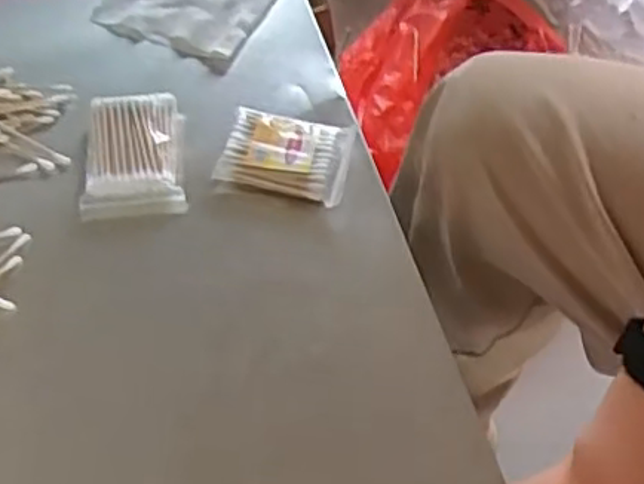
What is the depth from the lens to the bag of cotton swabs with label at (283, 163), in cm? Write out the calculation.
Edges: (226, 143), (347, 170)
Physical size across the line of sight ≈ 8.4 cm
Apparent size = √((347 - 226)² + (170 - 143)²) = 124 px
Focal length ≈ 830 px
Distance = focal length · physical size / apparent size = 830 · 8.4 / 124 = 56.2 cm
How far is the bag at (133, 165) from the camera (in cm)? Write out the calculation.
Edges: (133, 95), (133, 218)
Physical size across the line of sight ≈ 8.2 cm
Apparent size = 218 - 95 = 123 px
Distance = focal length · physical size / apparent size = 830 · 8.2 / 123 = 55.3 cm
